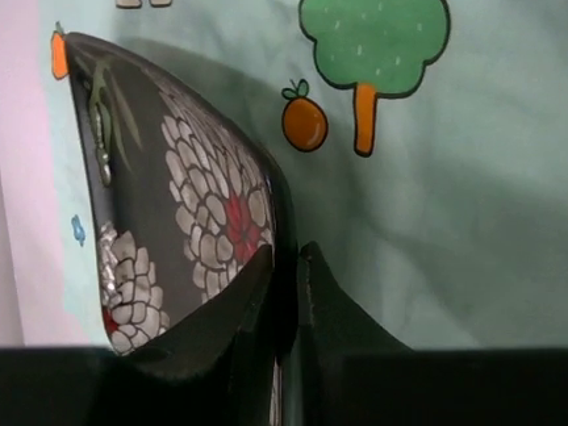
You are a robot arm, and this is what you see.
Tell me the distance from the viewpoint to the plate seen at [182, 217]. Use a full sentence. The z-distance from the camera to the plate seen at [182, 217] is 0.227 m.
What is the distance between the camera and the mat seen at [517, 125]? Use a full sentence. The estimated depth of the mat seen at [517, 125] from the camera is 0.117 m.
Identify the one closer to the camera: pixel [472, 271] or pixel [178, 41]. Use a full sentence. Of pixel [472, 271] and pixel [178, 41], the lower depth value goes to pixel [472, 271].
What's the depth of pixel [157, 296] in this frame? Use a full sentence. Seen from the camera, pixel [157, 296] lies at a depth of 0.269 m.
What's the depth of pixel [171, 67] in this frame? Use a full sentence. The range from the camera to pixel [171, 67] is 0.248 m.
